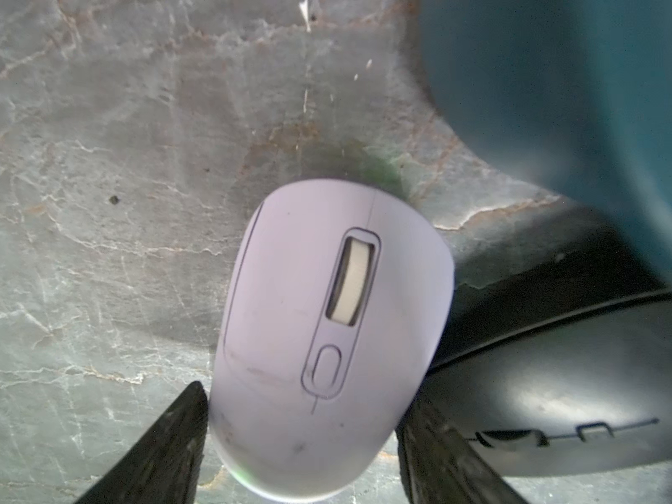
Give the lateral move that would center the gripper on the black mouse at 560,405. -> Right 6.9 cm.
